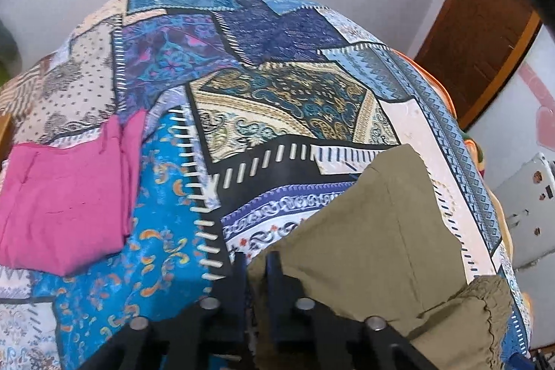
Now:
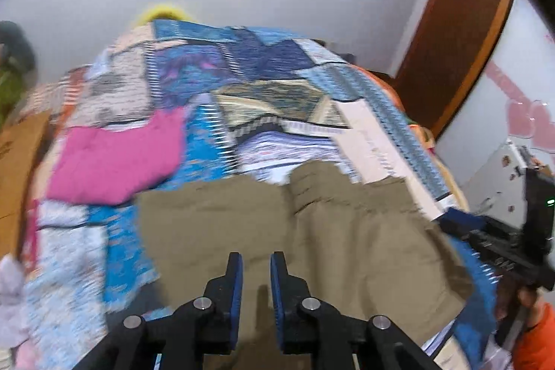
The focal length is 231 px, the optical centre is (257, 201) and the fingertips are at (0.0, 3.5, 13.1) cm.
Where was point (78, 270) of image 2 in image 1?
[35, 365]
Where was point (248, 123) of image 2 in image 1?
[245, 156]
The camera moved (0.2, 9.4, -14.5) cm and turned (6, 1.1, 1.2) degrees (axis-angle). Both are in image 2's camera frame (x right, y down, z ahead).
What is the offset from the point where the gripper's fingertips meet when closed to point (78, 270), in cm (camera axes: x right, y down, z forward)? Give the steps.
Same point in image 1: (35, 365)
Lens distortion: too large to triangulate
Depth ≈ 22.2 cm
Right of the camera ≈ -23.2 cm
Down from the camera ≈ 9.0 cm
Offset = (right, down, depth) - fingertips = (-23.2, 9.0, 22.2) - (0.0, 3.5, 13.1) = (-23.2, 5.5, 9.1) cm
If I closed now, would that point be between the fingertips? no
